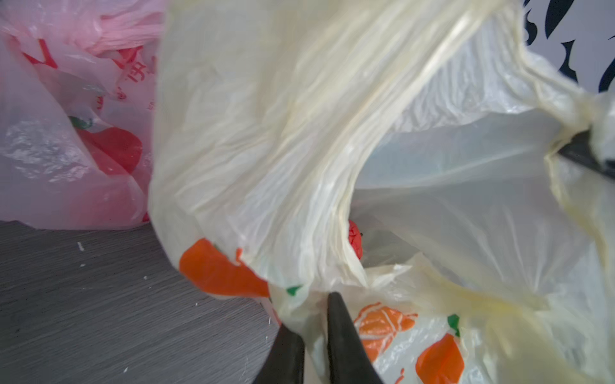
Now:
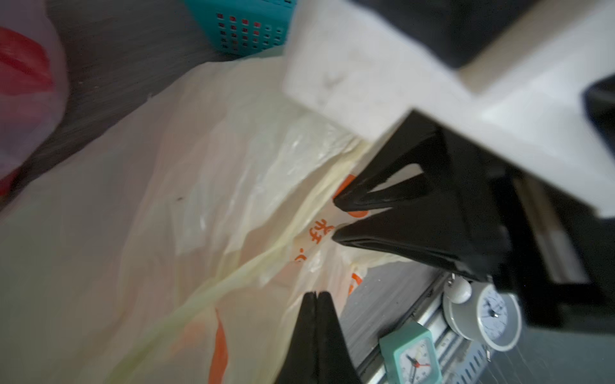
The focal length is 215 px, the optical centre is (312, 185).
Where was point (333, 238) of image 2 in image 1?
moved
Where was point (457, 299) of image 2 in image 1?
out of view
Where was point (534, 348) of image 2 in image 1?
out of view
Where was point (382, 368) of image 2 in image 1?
out of view
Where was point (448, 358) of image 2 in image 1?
out of view
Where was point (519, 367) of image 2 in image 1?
out of view
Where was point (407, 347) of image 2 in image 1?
out of view
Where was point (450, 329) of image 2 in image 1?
out of view
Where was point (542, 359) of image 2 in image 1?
out of view
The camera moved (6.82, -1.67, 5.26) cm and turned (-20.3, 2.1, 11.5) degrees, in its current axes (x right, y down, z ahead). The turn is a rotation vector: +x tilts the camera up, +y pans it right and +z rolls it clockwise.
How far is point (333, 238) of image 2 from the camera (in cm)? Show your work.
Match in image 1: it moved, so can't triangulate
Estimated depth ≈ 11.6 cm
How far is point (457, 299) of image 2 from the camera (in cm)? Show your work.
Match in image 1: out of view, so can't triangulate
Estimated depth ≈ 28.9 cm
